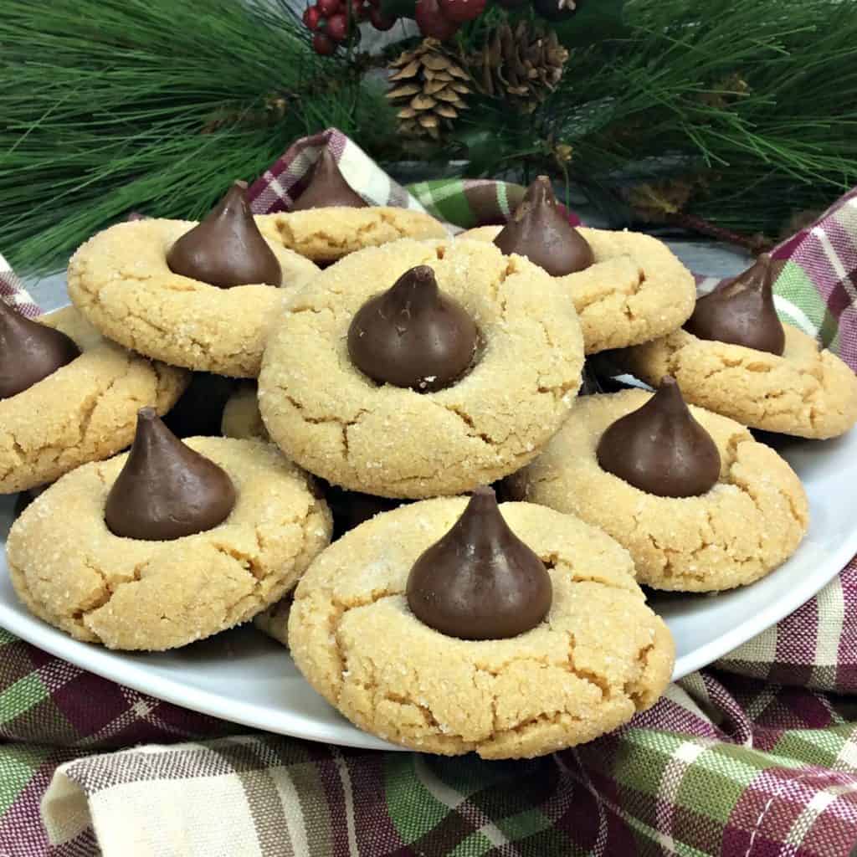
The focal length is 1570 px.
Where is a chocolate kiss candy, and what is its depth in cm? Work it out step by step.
Position in the image: (479, 578)
Opposite edges: (460, 516), (500, 638)
Span in pixels = sqrt((500 - 460)^2 + (638 - 516)^2) = 128 px
Physical span: about 2.0 cm
Distance from the camera = focal length * physical span / span in pixels = 1570 * 2.0 / 128 = 24.5 cm
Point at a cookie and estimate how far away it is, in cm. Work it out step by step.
Position in the image: (479, 676)
Opposite edges: (291, 625), (672, 655)
Span in pixels = sqrt((672 - 291)^2 + (655 - 625)^2) = 382 px
Physical span: about 5.9 cm
Distance from the camera = focal length * physical span / span in pixels = 1570 * 5.9 / 382 = 24.2 cm
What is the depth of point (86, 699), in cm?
26.9
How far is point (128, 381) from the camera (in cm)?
29.9
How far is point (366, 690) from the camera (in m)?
0.242
